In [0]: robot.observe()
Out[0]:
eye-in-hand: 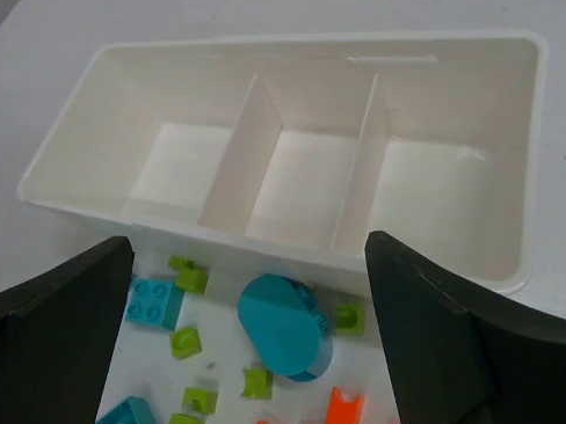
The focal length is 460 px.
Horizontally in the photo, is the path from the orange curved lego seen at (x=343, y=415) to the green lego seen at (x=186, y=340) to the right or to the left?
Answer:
left
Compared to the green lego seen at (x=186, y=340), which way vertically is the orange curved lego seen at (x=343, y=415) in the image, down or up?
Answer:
down
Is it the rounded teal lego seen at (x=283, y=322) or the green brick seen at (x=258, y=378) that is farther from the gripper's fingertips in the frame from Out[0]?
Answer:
green brick
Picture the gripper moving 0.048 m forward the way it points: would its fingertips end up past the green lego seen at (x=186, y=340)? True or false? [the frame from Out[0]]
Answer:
True.
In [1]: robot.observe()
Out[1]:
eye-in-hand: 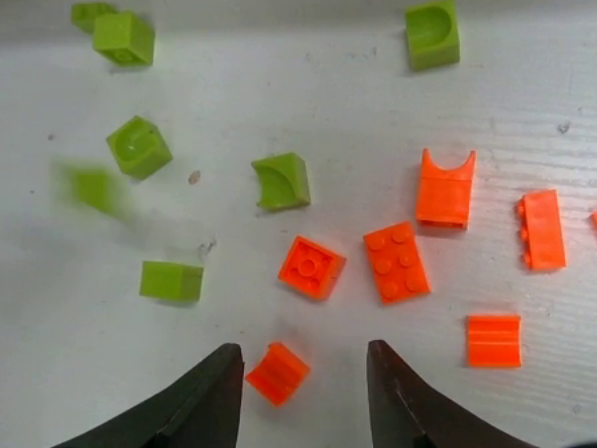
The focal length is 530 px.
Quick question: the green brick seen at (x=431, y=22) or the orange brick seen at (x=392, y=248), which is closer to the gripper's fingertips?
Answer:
orange brick
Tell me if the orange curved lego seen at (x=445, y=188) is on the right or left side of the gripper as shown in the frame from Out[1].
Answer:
right
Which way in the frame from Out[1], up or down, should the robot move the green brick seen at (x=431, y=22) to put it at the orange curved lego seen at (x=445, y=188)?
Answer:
down
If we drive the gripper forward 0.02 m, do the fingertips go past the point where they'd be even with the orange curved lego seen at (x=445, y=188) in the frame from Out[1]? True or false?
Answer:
False.
